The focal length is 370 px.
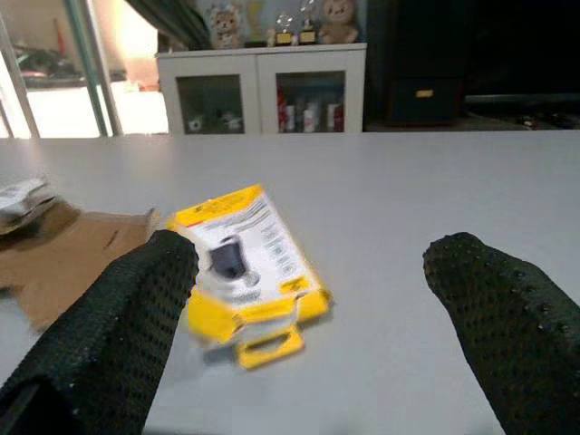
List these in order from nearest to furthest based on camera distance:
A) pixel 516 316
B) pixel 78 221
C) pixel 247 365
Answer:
pixel 516 316
pixel 247 365
pixel 78 221

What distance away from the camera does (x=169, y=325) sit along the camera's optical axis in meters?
0.086

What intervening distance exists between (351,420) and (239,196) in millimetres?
251

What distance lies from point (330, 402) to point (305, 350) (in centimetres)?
4.1

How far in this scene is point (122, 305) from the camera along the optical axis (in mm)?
66

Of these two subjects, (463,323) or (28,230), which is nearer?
(463,323)

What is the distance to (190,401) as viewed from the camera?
21.3cm

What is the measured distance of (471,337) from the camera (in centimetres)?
8.6

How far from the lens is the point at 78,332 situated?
61 millimetres

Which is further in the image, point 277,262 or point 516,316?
point 277,262

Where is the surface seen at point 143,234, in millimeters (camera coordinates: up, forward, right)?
(-20, 366, -142)

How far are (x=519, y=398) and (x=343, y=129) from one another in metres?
1.197

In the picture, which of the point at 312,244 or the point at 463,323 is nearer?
the point at 463,323

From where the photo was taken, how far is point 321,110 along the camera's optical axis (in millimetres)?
1240

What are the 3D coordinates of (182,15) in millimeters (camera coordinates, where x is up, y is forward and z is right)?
(765, 1415, -401)

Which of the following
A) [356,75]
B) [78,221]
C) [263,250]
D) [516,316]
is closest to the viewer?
[516,316]

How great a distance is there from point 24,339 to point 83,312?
0.863 feet

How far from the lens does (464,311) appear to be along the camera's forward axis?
8.9cm

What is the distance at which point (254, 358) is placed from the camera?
0.773 feet

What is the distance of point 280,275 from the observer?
0.282 m

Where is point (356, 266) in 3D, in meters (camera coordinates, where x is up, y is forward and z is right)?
(-0.047, 0.327, 0.062)

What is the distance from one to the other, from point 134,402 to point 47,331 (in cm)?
2.0

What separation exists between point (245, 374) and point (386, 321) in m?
0.107
